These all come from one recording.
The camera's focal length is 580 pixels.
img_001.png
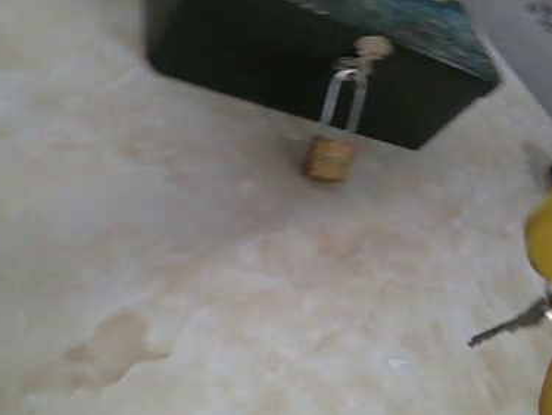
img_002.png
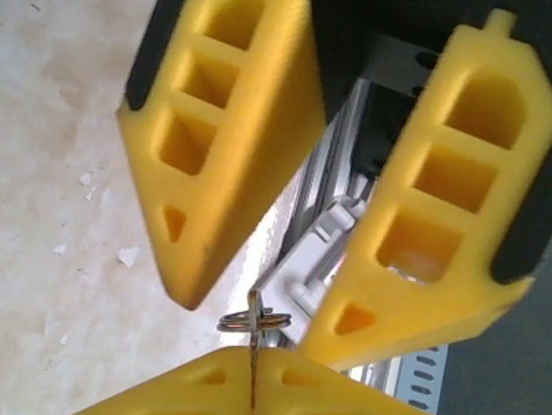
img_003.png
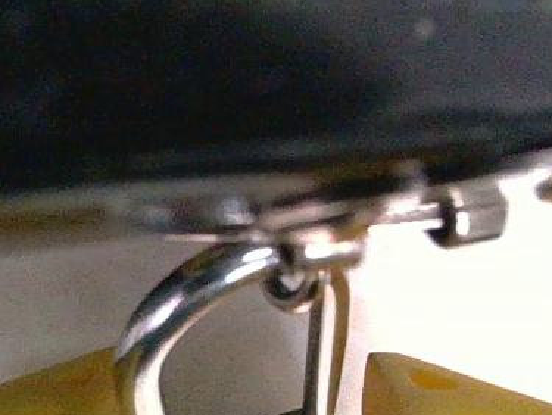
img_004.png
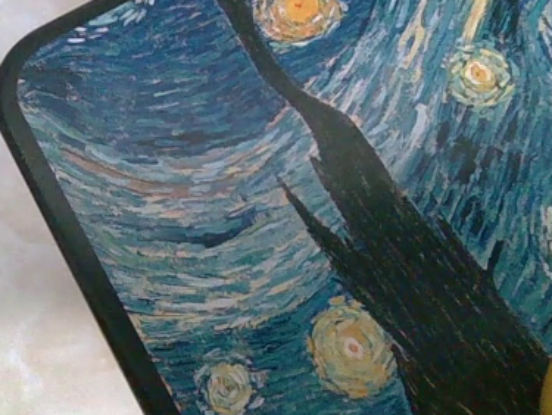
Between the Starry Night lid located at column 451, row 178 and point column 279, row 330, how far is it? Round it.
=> Around 4 cm
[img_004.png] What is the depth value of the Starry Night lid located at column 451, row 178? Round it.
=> Around 10 cm
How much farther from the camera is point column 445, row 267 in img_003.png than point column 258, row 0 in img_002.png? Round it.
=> 2 cm
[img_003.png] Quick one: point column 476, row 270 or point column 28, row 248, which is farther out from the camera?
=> Point column 476, row 270
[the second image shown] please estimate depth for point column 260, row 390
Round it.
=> Around 8 cm
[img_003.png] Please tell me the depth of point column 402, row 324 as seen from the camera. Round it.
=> Around 12 cm
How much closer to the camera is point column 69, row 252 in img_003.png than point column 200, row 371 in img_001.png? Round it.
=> 17 cm
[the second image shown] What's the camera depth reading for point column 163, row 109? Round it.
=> Around 10 cm
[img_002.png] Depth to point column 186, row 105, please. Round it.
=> Around 10 cm
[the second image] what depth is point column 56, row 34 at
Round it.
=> Around 38 cm
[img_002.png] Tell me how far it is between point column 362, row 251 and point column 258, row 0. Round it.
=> Around 5 cm
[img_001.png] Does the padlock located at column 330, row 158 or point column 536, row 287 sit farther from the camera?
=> Point column 536, row 287
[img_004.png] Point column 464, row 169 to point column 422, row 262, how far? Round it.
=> Around 2 cm
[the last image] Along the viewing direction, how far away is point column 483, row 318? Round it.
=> Around 10 cm
